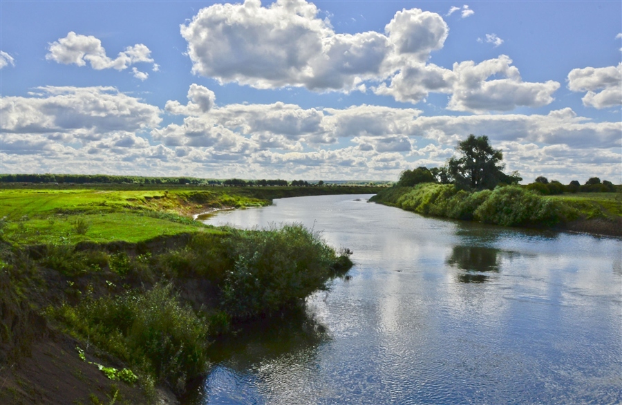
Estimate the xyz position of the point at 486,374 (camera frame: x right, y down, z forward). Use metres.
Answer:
(4.99, 4.91, 13.32)

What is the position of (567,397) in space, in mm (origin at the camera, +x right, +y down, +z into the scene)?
(6616, 5045, 12086)

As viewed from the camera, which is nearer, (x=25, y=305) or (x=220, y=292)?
(x=25, y=305)

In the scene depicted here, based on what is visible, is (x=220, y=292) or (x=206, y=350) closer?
(x=206, y=350)

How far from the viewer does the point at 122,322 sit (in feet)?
41.2

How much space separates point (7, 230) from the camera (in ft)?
52.0

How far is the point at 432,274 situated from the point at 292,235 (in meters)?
10.5

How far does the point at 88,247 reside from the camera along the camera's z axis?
15.3 metres

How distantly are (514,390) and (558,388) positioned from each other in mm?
1258

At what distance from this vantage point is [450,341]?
15.8m

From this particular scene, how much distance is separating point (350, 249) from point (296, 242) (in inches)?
671

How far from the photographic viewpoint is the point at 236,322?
55.7 ft

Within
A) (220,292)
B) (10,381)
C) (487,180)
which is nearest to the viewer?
(10,381)

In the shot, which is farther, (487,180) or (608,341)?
(487,180)

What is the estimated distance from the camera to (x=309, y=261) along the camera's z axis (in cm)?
1919

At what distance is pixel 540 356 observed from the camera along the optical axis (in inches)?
579

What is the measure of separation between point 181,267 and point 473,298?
43.3ft

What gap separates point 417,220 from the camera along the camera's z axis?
64750 millimetres

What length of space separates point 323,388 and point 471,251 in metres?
26.4

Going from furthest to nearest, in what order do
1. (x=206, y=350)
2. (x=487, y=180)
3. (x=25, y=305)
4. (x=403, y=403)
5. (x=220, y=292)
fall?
(x=487, y=180) > (x=220, y=292) > (x=206, y=350) > (x=403, y=403) > (x=25, y=305)

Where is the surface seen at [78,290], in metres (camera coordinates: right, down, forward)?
(-6.44, 2.44, 12.95)

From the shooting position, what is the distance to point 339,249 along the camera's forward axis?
1330 inches

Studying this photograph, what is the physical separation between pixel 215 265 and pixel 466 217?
53.9 metres
